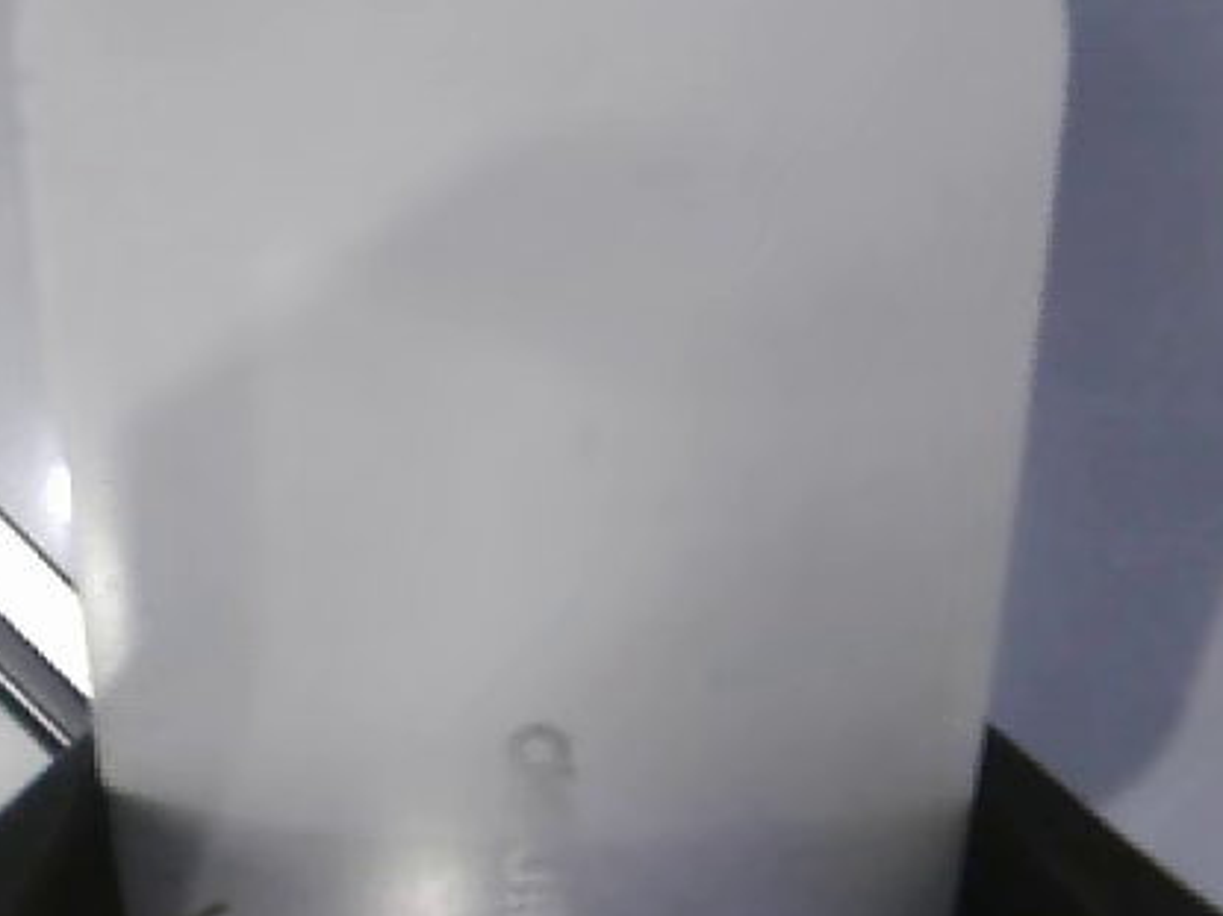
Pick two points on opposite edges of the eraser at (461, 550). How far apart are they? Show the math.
Physical span ≈ 5.8 cm
Edges: (78, 550), (1006, 550)
Span in pixels = 1006 - 78 = 928 px
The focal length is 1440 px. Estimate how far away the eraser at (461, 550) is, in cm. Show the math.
Depth = focal length * physical span / span in pixels = 1440 * 5.8 / 928 = 9.0 cm
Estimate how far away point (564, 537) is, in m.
0.090
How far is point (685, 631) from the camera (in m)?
0.092
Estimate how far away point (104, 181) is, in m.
0.084
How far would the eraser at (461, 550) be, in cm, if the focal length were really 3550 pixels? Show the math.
Depth = focal length * physical span / span in pixels = 3550 * 5.8 / 928 = 22.2 cm
